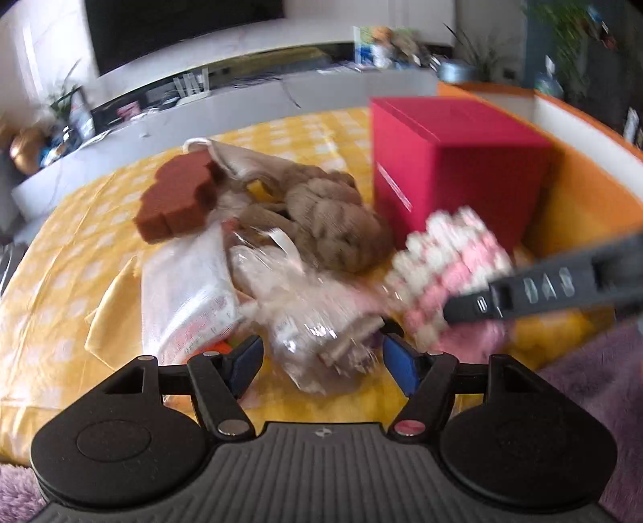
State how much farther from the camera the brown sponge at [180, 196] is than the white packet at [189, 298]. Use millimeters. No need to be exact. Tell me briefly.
Roughly 57mm.
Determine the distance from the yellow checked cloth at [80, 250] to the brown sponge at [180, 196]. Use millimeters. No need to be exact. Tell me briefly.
They're about 251mm apart.
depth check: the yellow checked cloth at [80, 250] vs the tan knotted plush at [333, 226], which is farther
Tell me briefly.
The yellow checked cloth, by depth.
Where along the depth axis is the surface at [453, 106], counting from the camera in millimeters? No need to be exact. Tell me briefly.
223mm.
